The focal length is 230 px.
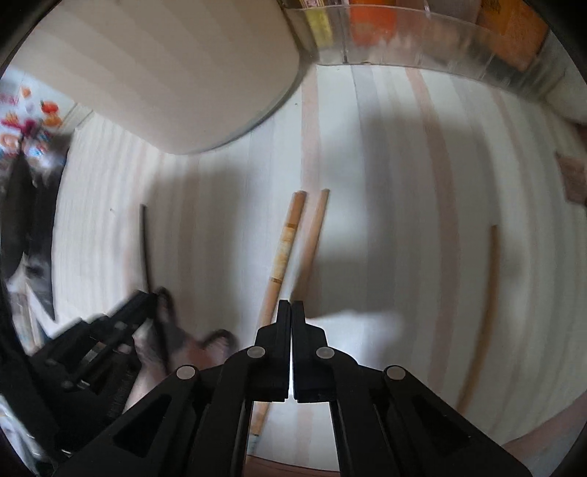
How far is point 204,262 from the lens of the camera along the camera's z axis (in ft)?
0.45

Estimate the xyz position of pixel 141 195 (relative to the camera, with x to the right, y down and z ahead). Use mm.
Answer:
(-130, -46, 159)

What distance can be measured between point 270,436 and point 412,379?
0.407 feet

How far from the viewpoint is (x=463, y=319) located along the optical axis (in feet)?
0.31

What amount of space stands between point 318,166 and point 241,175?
0.155ft

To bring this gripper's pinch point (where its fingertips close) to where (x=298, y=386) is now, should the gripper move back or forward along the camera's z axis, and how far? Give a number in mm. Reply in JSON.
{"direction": "back", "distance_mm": 65}

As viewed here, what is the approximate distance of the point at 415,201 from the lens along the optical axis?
105 millimetres

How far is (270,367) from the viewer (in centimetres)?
7.2

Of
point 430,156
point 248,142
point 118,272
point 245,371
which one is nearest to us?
point 245,371

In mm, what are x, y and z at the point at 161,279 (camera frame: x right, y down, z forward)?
(-98, 23, 148)

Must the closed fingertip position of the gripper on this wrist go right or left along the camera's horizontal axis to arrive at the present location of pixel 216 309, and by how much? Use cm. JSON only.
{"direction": "left", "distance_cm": 4.9}

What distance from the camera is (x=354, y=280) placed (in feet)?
0.37

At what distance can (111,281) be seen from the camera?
0.557ft

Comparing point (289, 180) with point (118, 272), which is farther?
point (118, 272)

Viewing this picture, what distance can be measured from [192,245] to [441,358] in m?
0.17

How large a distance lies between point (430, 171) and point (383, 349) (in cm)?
10.1

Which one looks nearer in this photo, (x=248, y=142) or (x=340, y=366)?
(x=340, y=366)

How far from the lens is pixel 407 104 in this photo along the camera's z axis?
10.6 cm

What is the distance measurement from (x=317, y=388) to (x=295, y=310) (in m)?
0.04

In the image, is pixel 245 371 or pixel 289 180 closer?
pixel 245 371

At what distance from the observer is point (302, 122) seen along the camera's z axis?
0.403 ft

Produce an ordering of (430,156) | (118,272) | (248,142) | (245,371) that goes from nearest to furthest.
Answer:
(245,371)
(430,156)
(248,142)
(118,272)

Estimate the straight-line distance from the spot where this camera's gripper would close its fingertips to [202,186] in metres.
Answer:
0.10

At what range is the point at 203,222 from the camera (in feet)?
0.46

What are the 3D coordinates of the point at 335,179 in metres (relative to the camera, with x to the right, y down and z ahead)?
(0.023, -0.038, 0.117)

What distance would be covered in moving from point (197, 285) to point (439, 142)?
17.5 centimetres

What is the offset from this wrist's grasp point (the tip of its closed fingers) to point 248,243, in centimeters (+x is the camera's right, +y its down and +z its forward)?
(-2.7, -4.0, 0.0)
